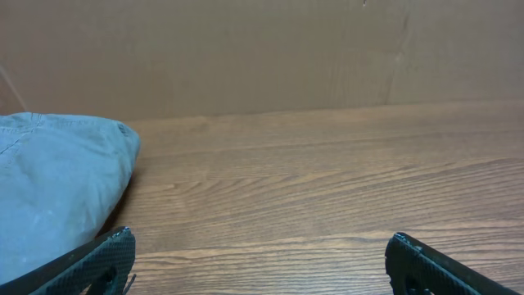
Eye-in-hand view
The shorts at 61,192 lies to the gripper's left.
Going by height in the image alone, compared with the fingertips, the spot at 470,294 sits lower.
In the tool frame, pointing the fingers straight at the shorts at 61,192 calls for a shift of 19.2 centimeters to the left and 7.7 centimeters down.
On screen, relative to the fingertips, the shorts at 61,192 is higher.
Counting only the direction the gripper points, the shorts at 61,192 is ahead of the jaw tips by 13.6 centimeters.
